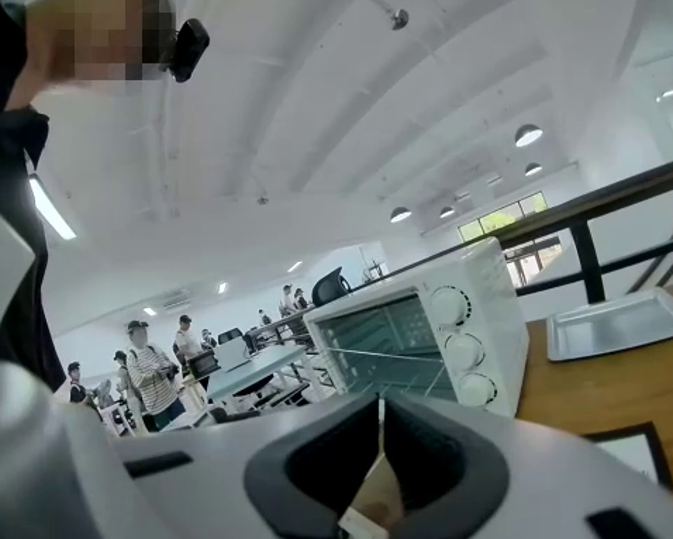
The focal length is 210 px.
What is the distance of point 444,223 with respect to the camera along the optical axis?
5.47 meters

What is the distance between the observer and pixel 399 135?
12.320ft

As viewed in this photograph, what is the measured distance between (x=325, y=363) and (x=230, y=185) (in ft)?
13.70

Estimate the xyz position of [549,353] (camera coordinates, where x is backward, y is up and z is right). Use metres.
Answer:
(-0.255, -0.159, 0.398)

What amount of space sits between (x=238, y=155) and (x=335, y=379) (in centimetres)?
374.1

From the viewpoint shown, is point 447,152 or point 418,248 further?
point 418,248

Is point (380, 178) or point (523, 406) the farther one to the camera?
point (380, 178)

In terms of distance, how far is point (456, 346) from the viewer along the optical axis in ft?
0.72

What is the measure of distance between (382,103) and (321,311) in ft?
12.54

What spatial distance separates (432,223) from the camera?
18.161ft

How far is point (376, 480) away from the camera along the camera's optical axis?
0.765 feet

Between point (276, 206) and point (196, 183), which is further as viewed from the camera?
point (276, 206)

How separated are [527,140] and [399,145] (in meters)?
2.48

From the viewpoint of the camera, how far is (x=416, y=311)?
565 millimetres

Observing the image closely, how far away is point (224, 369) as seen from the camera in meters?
1.82

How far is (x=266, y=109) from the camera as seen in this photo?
2.56m

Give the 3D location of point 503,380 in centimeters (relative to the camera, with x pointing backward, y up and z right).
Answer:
(-19.4, -14.2, 20.7)

